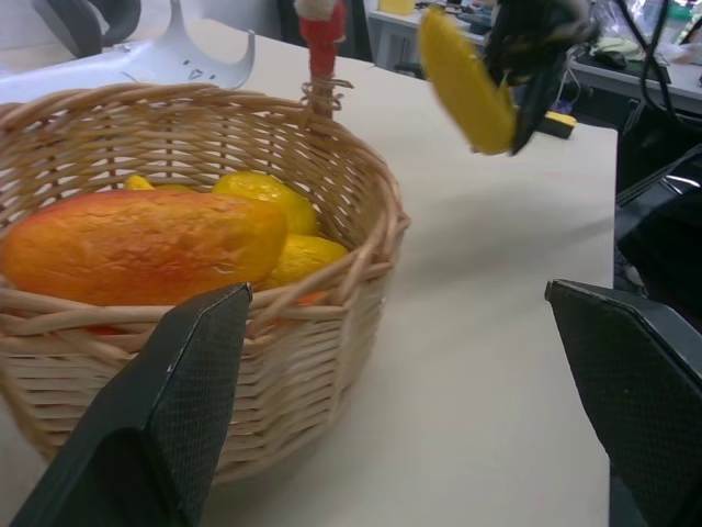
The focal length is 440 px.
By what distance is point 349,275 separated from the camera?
14.4cm

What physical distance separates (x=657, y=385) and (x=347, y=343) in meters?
0.112

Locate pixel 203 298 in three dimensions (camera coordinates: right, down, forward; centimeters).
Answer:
(-3.0, 0.6, 8.8)

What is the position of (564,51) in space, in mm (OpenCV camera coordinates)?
(136, -138, 275)

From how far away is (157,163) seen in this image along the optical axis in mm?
269

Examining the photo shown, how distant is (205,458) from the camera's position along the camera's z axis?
7.1 cm

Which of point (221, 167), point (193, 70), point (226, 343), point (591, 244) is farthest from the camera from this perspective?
point (193, 70)

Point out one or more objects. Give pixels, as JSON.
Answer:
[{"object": "basket wall", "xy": [328, 286]}]

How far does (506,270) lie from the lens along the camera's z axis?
335mm

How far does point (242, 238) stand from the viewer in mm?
186

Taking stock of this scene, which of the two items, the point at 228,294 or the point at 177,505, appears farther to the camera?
the point at 228,294

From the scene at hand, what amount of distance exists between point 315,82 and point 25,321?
176 millimetres

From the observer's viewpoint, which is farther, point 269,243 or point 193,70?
point 193,70

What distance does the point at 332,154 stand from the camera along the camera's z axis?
0.251 m

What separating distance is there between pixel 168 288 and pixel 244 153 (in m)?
0.141

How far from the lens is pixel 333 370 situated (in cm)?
16.9

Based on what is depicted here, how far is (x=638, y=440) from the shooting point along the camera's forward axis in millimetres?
69

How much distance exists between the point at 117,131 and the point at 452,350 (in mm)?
233
